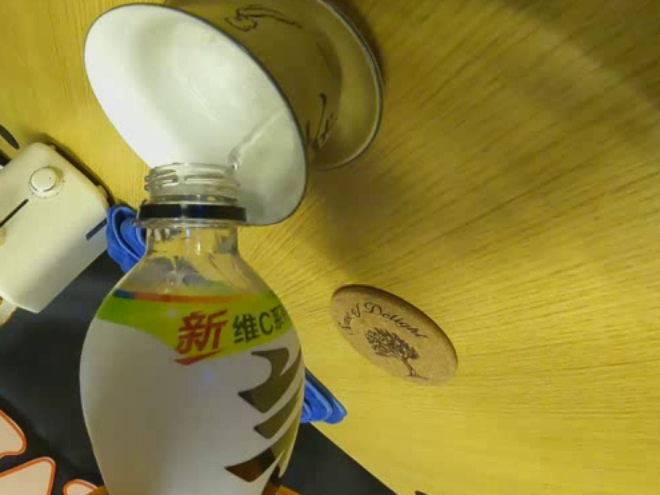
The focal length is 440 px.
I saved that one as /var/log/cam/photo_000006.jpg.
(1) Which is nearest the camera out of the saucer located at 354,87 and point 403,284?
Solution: the saucer located at 354,87
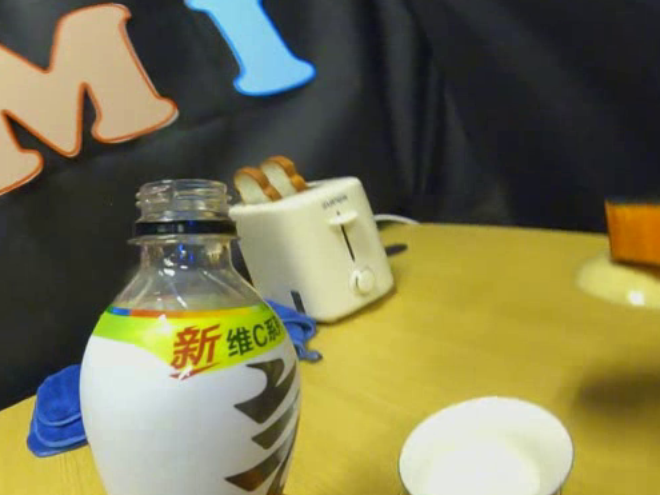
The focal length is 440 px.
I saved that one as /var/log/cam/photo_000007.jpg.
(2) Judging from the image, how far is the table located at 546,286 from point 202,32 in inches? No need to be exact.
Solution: 28 inches
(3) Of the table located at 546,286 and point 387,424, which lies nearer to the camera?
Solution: point 387,424
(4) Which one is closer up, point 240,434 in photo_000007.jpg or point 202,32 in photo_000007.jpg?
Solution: point 240,434 in photo_000007.jpg
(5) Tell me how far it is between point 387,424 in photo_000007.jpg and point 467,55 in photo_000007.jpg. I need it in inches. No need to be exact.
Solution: 33 inches
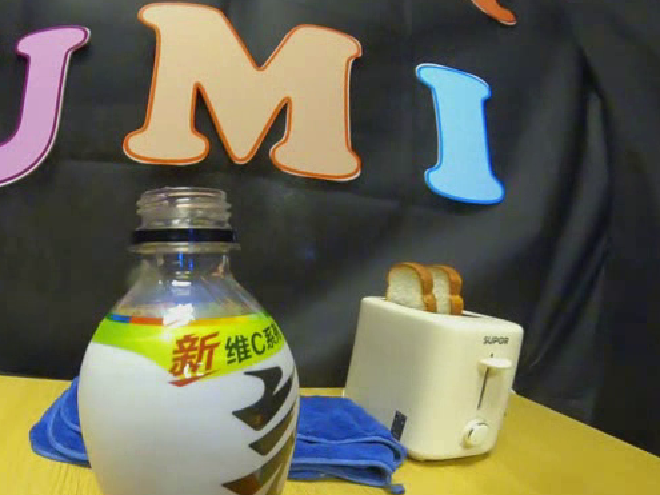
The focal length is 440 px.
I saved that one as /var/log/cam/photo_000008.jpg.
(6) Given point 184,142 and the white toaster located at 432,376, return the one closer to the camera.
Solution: the white toaster located at 432,376
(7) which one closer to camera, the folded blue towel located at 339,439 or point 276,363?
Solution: point 276,363
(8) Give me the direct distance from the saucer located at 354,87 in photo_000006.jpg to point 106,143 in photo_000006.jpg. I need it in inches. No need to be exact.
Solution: 10 inches
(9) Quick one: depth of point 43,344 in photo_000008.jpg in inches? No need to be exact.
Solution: 19 inches
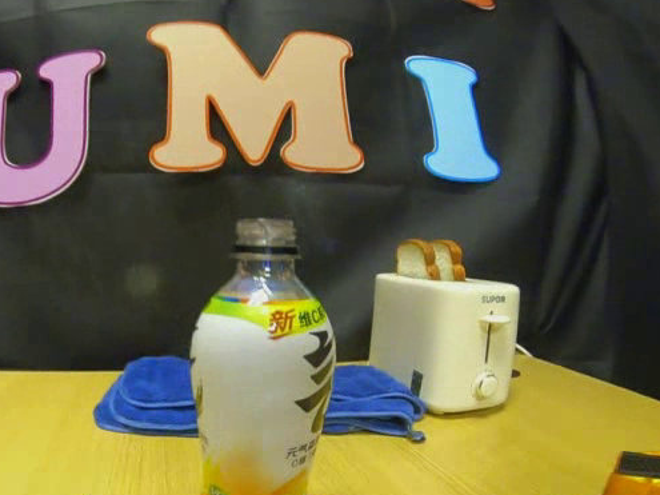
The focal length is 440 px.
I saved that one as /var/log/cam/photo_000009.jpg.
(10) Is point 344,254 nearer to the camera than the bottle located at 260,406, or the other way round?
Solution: the bottle located at 260,406
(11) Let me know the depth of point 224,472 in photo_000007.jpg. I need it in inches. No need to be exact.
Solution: 3 inches
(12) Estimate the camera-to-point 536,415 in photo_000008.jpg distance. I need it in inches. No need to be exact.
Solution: 23 inches
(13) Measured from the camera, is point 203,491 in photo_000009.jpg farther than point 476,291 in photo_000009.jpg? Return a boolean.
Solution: false
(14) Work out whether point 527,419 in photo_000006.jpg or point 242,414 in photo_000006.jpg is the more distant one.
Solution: point 527,419 in photo_000006.jpg
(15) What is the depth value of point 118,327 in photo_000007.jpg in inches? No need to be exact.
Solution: 3 inches
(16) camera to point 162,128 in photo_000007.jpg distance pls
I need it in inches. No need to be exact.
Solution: 25 inches
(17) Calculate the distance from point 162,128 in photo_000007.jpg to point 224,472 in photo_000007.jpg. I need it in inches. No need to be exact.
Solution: 26 inches
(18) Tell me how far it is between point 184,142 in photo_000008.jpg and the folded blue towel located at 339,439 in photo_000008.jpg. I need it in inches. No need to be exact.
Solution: 18 inches
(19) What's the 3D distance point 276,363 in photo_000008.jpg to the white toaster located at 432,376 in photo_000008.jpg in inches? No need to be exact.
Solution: 12 inches
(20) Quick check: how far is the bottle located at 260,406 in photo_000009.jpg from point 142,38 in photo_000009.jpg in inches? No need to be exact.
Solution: 29 inches
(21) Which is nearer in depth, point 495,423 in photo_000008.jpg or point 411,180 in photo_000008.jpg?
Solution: point 495,423 in photo_000008.jpg
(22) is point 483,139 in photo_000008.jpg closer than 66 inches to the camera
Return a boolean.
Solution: true
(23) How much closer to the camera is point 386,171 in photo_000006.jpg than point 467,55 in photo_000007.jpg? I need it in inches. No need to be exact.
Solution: 24 inches
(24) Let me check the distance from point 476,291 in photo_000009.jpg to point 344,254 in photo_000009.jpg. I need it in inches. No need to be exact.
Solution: 12 inches
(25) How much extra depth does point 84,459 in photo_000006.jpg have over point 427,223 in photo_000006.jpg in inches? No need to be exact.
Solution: 12 inches
